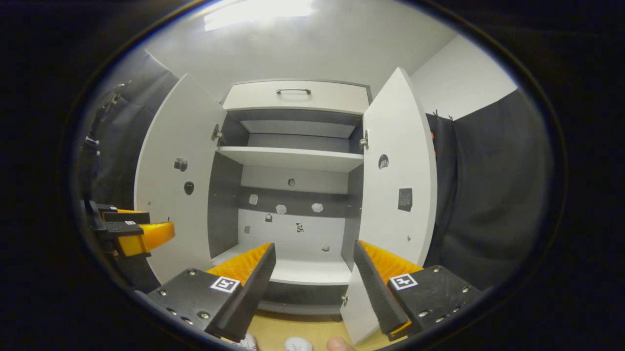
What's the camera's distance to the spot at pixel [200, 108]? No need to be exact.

29 cm

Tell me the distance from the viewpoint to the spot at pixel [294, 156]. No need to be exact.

47 cm

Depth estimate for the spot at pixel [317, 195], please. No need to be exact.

68 cm

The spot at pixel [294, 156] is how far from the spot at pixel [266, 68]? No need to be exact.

200 cm

